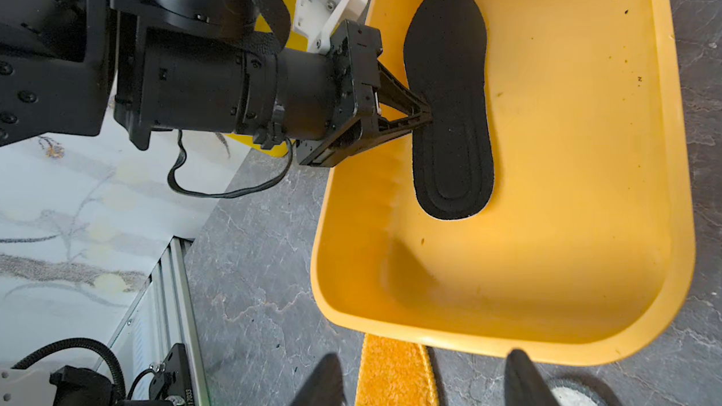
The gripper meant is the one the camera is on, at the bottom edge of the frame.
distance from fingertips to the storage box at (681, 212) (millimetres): 129
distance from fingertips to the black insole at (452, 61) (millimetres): 297
